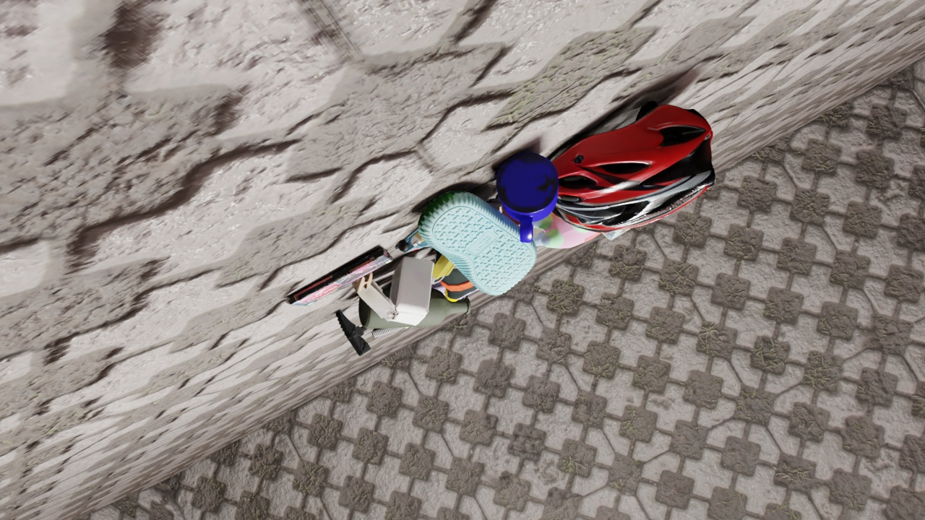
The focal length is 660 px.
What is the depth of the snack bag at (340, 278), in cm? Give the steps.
Opposite edges: (289, 303), (387, 251)
Actual size ≈ 16.2 cm
Apparent size = √((387 − 289)² + (303 − 251)²) = 111 px
Distance = focal length × actual size / apparent size = 660 × 16.2 / 111 = 96.3 cm
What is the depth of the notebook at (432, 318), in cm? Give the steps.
Opposite edges: (371, 328), (469, 300)
Actual size ≈ 21.8 cm
Apparent size = √((469 − 371)² + (328 − 300)²) = 102 px
Distance = focal length × actual size / apparent size = 660 × 21.8 / 102 = 141.1 cm
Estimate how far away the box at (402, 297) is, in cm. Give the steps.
Opposite edges: (353, 285), (431, 285)
Actual size ≈ 13.0 cm
Apparent size = 431 − 353 = 78 px
Distance = focal length × actual size / apparent size = 660 × 13.0 / 78 = 110.0 cm
